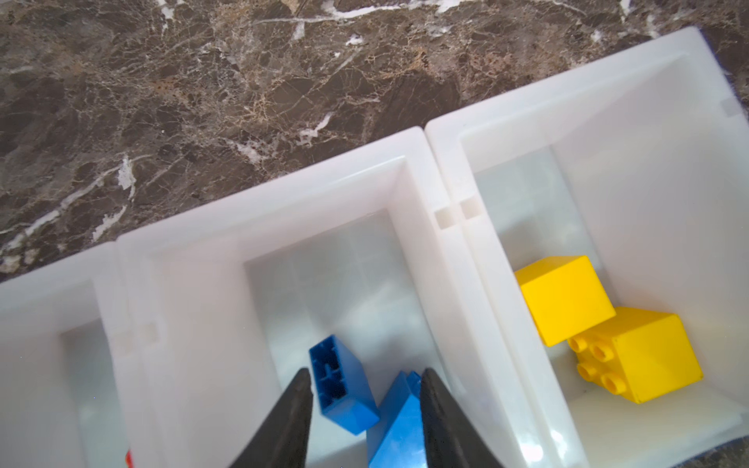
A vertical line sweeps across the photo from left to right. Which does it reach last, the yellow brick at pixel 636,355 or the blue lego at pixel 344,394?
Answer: the yellow brick
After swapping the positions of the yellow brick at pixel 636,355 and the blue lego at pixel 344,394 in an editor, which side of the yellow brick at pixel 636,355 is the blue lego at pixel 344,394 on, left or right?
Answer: right
